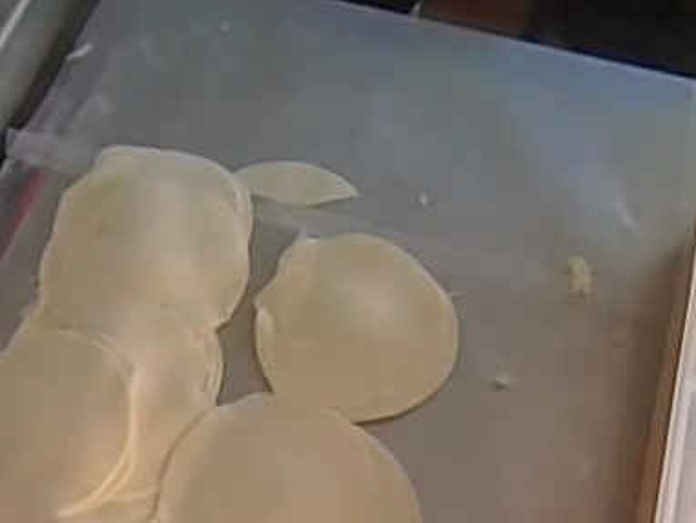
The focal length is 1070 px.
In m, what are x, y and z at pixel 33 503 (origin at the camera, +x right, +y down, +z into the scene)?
(-0.127, 0.098, 0.425)

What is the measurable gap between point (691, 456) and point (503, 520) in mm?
130

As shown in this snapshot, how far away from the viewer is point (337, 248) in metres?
0.51

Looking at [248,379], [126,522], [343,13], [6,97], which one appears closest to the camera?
[126,522]

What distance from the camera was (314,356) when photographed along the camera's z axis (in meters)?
0.48

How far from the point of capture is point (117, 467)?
43.6cm

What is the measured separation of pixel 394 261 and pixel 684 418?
0.630 feet

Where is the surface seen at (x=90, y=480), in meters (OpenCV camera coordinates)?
(-0.105, 0.089, 0.431)

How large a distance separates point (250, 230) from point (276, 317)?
0.172 feet

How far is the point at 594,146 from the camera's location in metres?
0.56

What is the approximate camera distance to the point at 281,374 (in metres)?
0.47

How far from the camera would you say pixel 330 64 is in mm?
590

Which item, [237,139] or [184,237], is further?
[237,139]

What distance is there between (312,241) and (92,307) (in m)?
0.11

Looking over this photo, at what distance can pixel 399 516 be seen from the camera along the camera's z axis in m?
0.44

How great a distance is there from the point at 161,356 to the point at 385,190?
0.15 meters

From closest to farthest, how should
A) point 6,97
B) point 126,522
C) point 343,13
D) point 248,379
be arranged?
point 126,522, point 248,379, point 6,97, point 343,13

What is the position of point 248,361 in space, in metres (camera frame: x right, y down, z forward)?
(-0.045, 0.045, 0.478)

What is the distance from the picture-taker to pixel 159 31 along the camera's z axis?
600 millimetres

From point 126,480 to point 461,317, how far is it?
0.555ft

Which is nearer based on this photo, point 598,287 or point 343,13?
point 598,287

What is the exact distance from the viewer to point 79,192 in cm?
51.6
